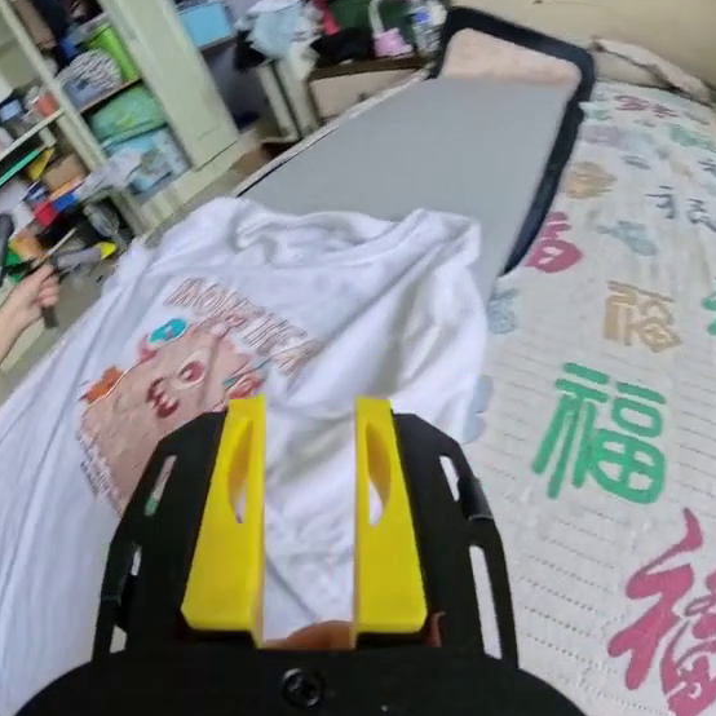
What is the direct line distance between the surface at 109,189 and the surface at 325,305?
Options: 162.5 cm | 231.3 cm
162.5 cm

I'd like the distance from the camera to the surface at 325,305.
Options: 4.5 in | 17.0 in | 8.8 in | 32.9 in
17.0 in

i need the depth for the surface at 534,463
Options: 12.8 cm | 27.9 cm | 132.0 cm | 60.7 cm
27.9 cm

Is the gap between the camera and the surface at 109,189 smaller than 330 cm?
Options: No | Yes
Yes

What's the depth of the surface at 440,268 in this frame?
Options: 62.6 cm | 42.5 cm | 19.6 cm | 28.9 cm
42.5 cm

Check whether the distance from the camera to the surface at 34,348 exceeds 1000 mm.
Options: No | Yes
Yes

